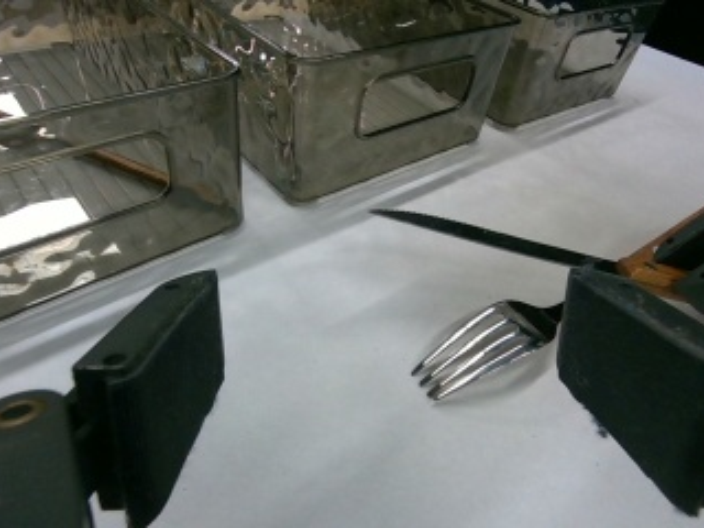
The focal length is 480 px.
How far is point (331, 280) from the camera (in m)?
0.212
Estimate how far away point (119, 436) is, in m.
0.065
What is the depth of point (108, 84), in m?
0.314
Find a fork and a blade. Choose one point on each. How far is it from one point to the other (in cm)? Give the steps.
Fork: pixel (511, 328), depth ≈ 18.3 cm
Blade: pixel (465, 232), depth ≈ 22.9 cm
Difference in the image plane ≈ 4.1 cm
Depth difference = 22.9 - 18.3 = 4.6 cm
Straight-line distance = √(difference in the image plane² + depth difference²) = √(4.1² + 4.6²) = 6.2 cm
